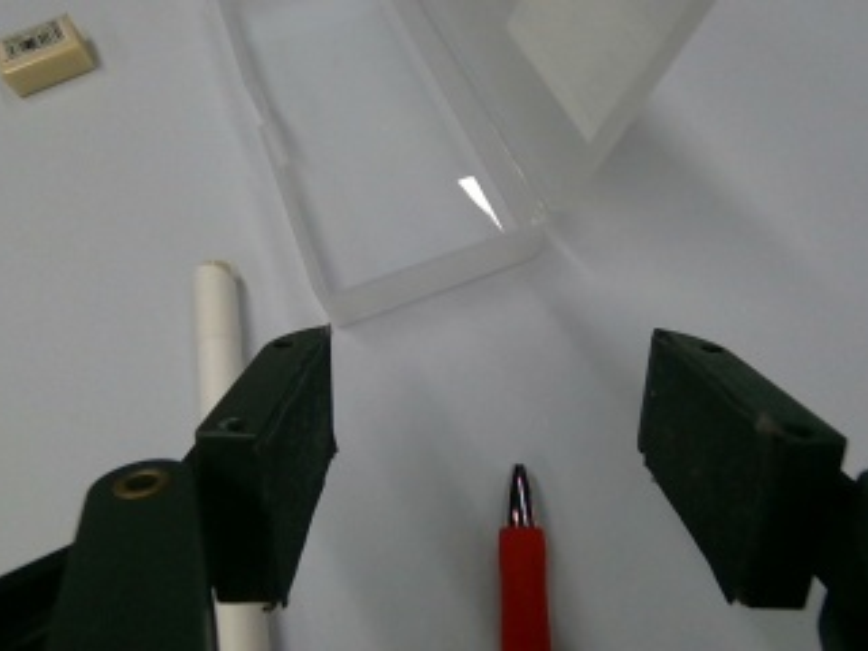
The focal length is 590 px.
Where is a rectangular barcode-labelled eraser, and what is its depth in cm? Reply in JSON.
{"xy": [42, 55], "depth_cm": 23.3}
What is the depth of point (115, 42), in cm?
25.3
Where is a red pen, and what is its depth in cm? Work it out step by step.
Position in the image: (524, 617)
Edges: (499, 558), (543, 557)
Size in pixels = sqrt((543 - 499)^2 + (558 - 557)^2) = 44 px
Actual size ≈ 1.0 cm
Depth = focal length * actual size / size in pixels = 590 * 1.0 / 44 = 13.4 cm
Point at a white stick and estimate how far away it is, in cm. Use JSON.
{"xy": [242, 617], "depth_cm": 14.3}
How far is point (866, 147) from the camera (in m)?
0.200
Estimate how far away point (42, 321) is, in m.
0.192
